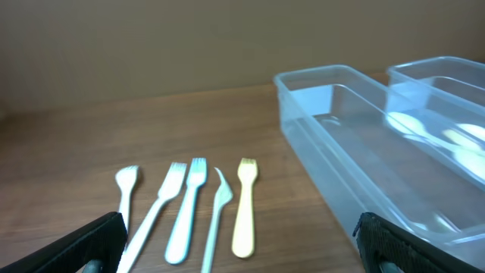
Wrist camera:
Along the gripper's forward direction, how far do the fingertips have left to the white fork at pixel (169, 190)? About 20.1 centimeters
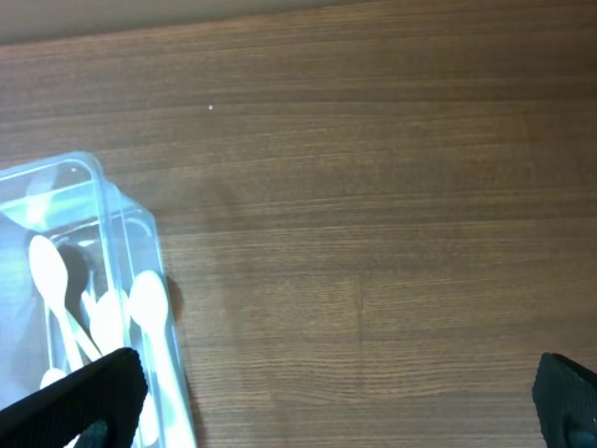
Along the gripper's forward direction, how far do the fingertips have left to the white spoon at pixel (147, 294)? About 21.6 centimeters
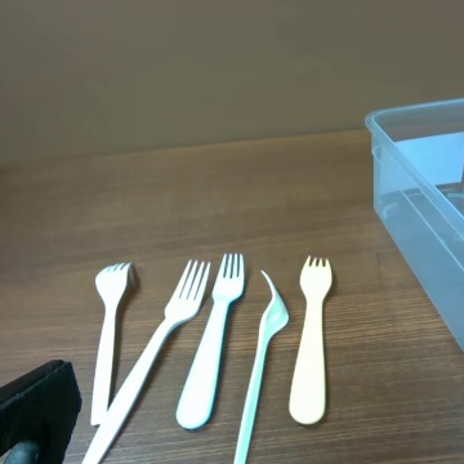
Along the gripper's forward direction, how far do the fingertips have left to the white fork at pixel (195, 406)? About 12.0 centimeters
